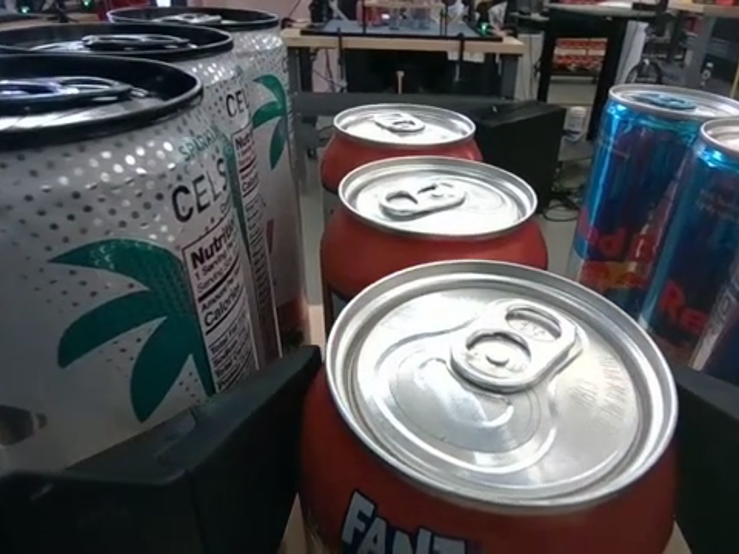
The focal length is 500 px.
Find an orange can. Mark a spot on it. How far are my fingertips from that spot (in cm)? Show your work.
Where the fingertips would meet: at (474, 369), depth: about 11.0 cm
Orange can: at (501, 416), depth: about 7.2 cm
Forward = object depth - fingertip depth = 7.2 - 11.0 = -3.8 cm
Right of the fingertips: about 0.1 cm
Down from the fingertips: about 0.0 cm
Total distance = sqrt(forward^2 + right^2 + down^2) = sqrt((-3.8)^2 + 0.1^2 + 0.0^2) = 3.8 cm
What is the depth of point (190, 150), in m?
0.08
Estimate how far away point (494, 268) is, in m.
0.10
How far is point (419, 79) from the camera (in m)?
2.81
